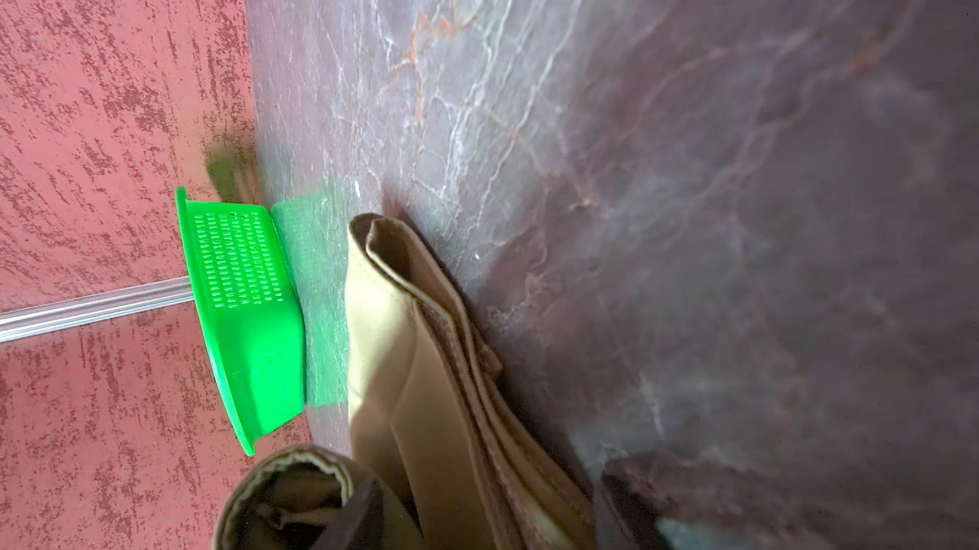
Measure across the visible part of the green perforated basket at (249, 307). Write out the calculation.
Actual size ≈ 32.8 cm
Edges: (222, 203), (278, 427)
Size in the image = √((278 − 222)² + (427 − 203)²) = 231 px
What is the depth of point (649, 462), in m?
0.083
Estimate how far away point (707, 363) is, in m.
0.068
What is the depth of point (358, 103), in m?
0.181
